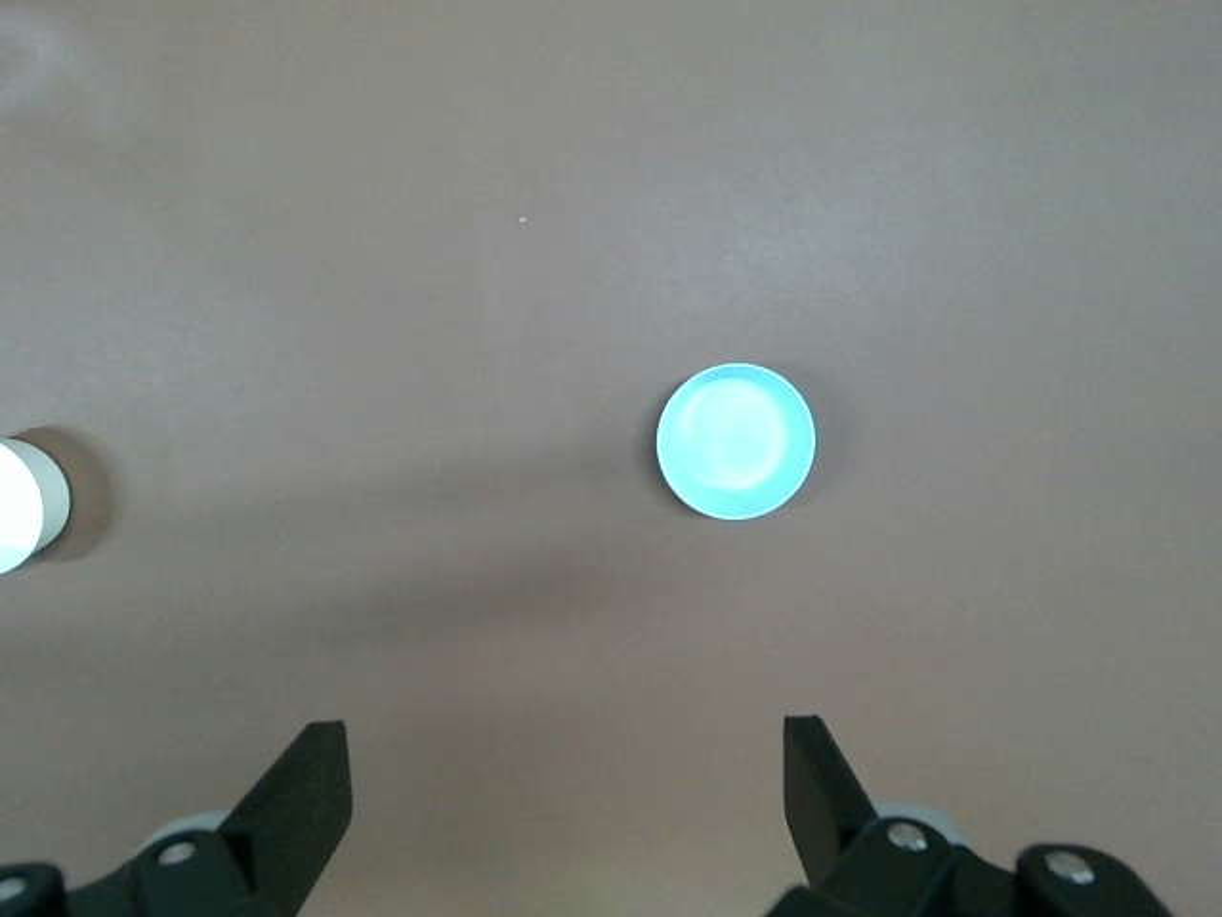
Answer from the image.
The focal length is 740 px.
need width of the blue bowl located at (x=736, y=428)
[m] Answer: 0.121
